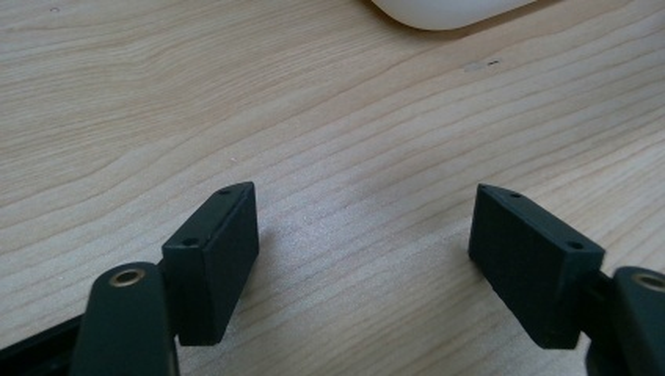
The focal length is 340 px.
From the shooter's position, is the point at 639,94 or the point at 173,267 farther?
the point at 639,94

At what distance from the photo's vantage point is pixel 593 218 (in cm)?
11.1

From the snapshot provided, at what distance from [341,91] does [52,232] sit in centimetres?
11.2

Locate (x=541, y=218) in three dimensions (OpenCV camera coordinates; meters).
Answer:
(0.045, 0.006, 0.072)

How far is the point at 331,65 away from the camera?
14.6cm

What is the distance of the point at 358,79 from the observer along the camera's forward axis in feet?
0.466

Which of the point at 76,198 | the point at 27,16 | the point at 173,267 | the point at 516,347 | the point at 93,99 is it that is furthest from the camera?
the point at 27,16

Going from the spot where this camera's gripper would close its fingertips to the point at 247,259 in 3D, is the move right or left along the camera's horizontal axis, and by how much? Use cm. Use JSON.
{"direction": "left", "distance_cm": 3.1}

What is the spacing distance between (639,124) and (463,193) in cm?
8.0

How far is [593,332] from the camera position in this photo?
62 mm

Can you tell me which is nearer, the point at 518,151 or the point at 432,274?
the point at 432,274

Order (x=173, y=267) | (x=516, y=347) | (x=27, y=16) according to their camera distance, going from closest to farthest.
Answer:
(x=173, y=267)
(x=516, y=347)
(x=27, y=16)

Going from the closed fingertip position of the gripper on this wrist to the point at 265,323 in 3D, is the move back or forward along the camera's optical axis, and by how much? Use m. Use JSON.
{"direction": "back", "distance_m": 0.017}

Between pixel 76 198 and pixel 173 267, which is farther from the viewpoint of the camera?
pixel 76 198

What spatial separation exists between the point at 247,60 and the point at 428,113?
0.080m

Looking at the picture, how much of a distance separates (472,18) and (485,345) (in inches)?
5.26

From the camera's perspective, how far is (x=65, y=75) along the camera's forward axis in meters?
0.141

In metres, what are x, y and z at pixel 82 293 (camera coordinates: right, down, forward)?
(-0.074, 0.031, 0.099)

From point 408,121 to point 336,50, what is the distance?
48mm

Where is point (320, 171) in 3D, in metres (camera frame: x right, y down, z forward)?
(-0.004, -0.006, 0.120)

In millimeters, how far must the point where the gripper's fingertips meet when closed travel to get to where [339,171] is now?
17

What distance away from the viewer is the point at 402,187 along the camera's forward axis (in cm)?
11.8

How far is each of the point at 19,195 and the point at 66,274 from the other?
3.7cm

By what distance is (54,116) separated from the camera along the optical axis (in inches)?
5.14

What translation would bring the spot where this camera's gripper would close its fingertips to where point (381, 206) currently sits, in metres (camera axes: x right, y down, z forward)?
(0.007, -0.002, 0.001)

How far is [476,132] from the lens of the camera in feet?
0.424

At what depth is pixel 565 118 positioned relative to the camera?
5.22 inches
